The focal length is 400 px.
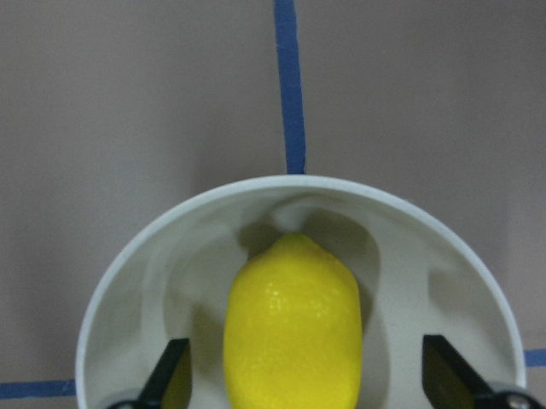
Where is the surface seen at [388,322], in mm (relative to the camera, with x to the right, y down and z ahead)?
(58, 60, 201)

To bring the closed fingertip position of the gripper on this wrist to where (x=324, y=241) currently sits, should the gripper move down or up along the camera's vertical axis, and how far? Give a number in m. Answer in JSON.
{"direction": "up", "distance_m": 0.040}

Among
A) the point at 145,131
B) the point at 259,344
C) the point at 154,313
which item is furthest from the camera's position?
the point at 145,131

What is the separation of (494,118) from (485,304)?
95 millimetres

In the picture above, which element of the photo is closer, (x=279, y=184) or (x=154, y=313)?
(x=279, y=184)

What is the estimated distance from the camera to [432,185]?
0.19 meters

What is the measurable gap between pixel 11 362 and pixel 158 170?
0.14 metres

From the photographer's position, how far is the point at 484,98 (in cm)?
18.2

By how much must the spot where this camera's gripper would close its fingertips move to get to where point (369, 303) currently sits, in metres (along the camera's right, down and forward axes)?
(0.036, -0.008, 0.039)

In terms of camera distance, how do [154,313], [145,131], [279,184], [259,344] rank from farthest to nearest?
[145,131], [154,313], [259,344], [279,184]

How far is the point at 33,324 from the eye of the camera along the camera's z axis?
0.21 metres

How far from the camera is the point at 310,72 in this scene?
0.18 m

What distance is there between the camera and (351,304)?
149 mm

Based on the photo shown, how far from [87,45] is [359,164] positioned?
0.464 feet

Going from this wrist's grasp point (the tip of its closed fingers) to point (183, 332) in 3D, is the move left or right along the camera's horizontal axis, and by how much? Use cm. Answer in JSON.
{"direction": "left", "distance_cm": 5.5}

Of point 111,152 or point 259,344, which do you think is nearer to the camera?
point 259,344

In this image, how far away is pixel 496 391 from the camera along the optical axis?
0.12 meters

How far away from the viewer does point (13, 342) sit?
21.7 centimetres

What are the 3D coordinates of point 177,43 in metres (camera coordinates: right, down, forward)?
(-0.046, -0.075, 0.186)

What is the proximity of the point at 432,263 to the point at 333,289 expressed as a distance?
0.07 m

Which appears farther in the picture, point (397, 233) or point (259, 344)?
point (397, 233)

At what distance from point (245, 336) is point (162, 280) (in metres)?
0.05

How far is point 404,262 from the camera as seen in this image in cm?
19.6

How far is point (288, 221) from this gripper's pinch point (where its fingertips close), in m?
0.06

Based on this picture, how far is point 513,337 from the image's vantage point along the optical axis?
4.92 inches

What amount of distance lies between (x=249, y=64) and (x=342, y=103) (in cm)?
4.7

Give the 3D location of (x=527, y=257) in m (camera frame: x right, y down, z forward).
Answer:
(0.123, 0.026, 0.192)
